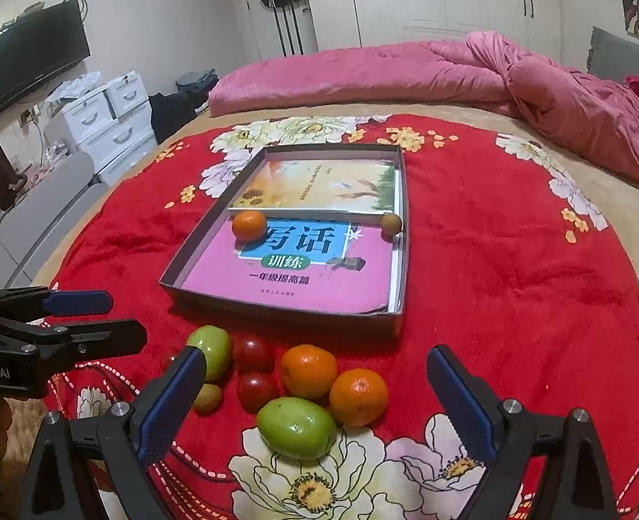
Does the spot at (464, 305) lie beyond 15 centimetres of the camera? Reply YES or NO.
YES
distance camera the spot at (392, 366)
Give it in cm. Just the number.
19.6
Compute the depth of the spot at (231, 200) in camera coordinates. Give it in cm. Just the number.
36.5
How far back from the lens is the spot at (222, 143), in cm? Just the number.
53.8
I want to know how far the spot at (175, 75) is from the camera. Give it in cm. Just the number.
177.8
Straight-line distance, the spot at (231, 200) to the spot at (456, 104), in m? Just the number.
0.669
